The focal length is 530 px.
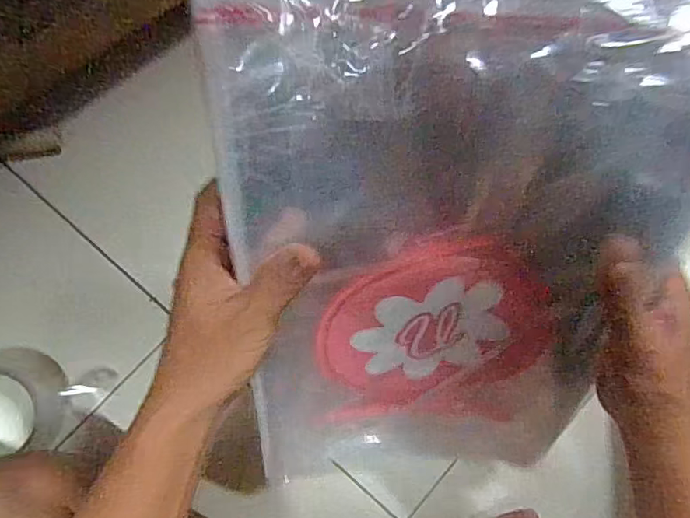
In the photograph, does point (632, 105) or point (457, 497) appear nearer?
point (632, 105)

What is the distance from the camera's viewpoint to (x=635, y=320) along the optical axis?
300mm

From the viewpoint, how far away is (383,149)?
10.36 inches

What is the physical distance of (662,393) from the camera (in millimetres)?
304

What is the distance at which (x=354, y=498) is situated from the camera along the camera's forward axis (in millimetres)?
504

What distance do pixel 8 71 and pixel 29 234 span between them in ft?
0.48

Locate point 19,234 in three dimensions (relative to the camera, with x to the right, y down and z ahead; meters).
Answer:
(-0.314, -0.020, 0.537)

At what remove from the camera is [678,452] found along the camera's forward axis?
309mm

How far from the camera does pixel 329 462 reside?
49.8cm

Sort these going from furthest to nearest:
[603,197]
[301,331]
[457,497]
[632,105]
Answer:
1. [457,497]
2. [301,331]
3. [603,197]
4. [632,105]

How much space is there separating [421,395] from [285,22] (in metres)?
0.29

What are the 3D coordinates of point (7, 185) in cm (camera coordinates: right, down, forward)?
(-31.8, -6.6, 53.1)

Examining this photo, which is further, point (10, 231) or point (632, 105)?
point (10, 231)

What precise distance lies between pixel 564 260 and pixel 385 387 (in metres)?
0.17

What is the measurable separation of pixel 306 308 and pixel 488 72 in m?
0.16

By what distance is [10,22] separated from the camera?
1.633 ft

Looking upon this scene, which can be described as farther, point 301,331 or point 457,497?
point 457,497

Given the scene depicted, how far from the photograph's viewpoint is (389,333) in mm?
354

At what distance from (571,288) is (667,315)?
6.3cm

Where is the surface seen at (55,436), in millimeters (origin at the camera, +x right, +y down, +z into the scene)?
(-264, 165, 484)

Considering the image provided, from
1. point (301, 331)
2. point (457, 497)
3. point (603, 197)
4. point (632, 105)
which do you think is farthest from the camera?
point (457, 497)

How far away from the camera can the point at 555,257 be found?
306mm

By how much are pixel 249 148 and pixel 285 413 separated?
8.67 inches
